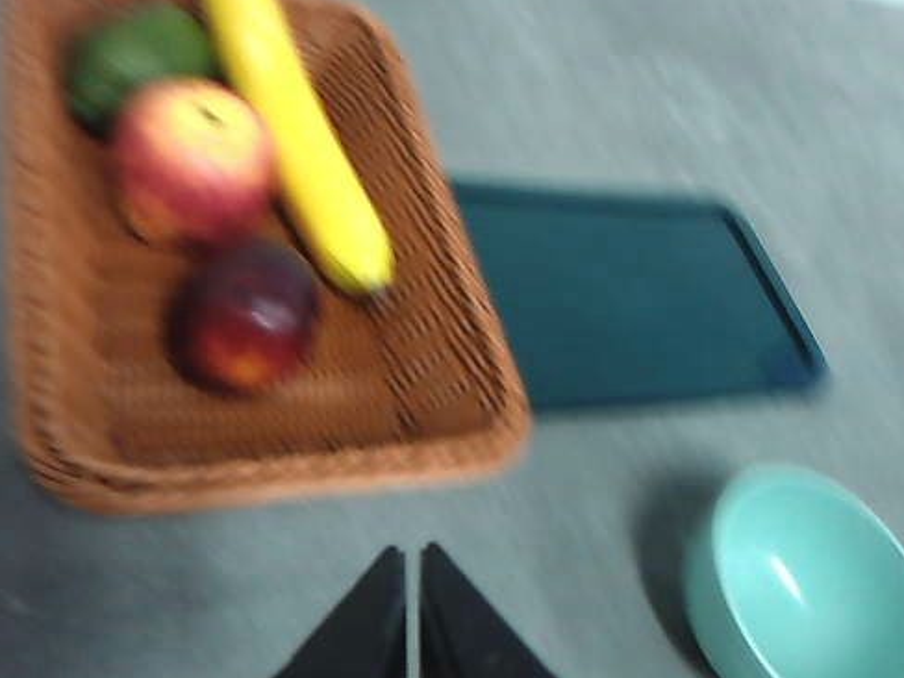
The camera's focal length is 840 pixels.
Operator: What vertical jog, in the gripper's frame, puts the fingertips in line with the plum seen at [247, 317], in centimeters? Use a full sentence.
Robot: The up/down offset of the plum seen at [247, 317] from the tool axis, in the end effector's frame, is 2.5cm down.
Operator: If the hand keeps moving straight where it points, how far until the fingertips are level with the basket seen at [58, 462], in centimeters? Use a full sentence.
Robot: Ignoring sideways offset, the basket seen at [58, 462] is ahead of the fingertips along the tool axis by 13.9cm.
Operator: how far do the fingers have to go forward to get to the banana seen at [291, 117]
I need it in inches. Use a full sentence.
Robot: Looking down the gripper's axis, the fingertips are behind the banana seen at [291, 117] by 12.6in.
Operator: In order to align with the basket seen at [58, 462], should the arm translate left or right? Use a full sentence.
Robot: To grasp the basket seen at [58, 462], the jaws have to slide left.
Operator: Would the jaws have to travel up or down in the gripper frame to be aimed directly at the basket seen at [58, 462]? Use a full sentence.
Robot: In the gripper's own frame, the vertical direction toward the basket seen at [58, 462] is down.
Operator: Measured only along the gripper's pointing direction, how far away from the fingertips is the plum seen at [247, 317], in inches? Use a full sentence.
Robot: In the pointing direction, the distance still to close between the jaws and the plum seen at [247, 317] is 8.1in.
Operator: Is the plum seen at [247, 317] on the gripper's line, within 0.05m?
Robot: no
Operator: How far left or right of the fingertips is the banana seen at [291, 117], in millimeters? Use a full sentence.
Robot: The horizontal offset in the image from the tool tip to the banana seen at [291, 117] is 60mm left.
